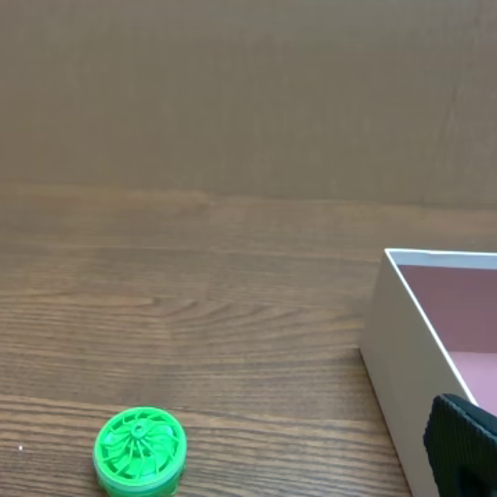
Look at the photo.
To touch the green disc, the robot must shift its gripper four centimetres to the left, thirteen centimetres down and ten centimetres forward.
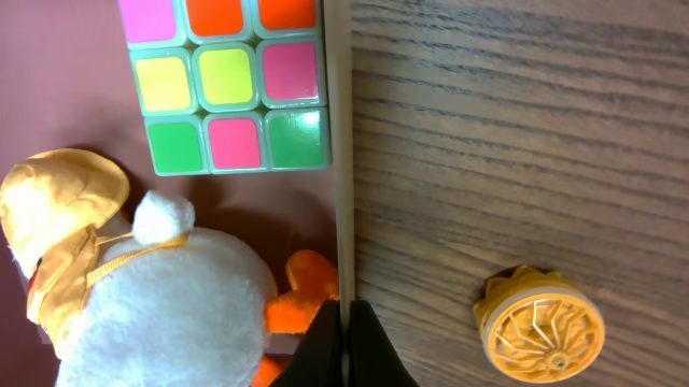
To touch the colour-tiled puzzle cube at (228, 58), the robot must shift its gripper three centimetres to the left, six centimetres up and four centimetres forward.
